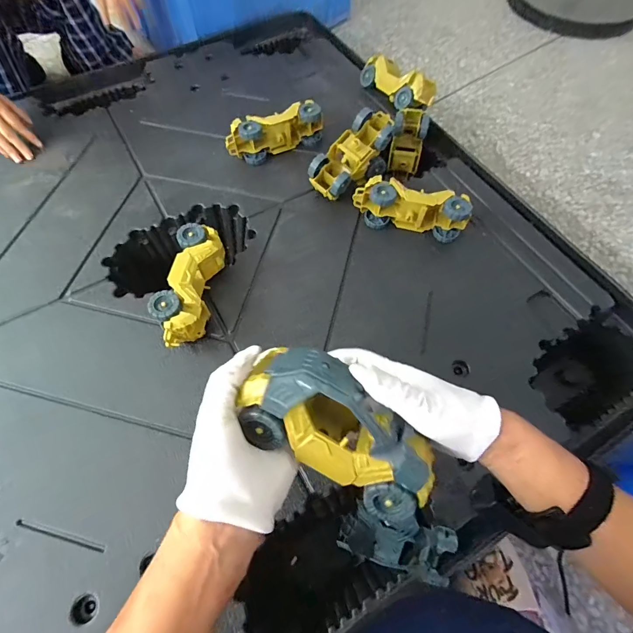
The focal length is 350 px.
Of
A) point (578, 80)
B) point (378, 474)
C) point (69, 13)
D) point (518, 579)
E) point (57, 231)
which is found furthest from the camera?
point (578, 80)

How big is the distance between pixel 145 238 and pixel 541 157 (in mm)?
850

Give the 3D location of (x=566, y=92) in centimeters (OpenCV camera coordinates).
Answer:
(62.6, -56.2, 87.5)

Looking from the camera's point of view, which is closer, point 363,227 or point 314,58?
point 363,227

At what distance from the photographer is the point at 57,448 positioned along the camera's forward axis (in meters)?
0.413

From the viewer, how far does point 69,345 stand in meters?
0.470

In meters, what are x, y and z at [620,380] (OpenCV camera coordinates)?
(0.458, 0.096, 0.526)

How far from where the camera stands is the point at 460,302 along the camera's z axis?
533 millimetres

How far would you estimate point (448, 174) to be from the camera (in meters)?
0.622

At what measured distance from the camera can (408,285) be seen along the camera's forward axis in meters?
0.519

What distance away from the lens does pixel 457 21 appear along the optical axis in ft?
3.298

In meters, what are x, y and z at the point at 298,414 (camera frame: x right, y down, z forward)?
(-0.013, 0.071, 0.254)

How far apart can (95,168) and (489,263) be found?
692 millimetres

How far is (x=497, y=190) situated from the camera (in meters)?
0.600

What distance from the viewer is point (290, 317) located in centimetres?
49.6

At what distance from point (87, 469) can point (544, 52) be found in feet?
4.486

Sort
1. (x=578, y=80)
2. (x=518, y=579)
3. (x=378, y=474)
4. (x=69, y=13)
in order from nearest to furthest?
(x=378, y=474)
(x=518, y=579)
(x=69, y=13)
(x=578, y=80)

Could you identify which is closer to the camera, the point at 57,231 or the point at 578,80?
the point at 57,231

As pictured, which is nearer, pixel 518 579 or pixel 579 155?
pixel 518 579

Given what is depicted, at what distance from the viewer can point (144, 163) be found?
0.625 meters

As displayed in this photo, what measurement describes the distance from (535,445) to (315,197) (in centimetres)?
47.4

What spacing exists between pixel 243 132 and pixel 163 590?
23.46 inches

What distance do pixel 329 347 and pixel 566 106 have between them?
88.2 centimetres
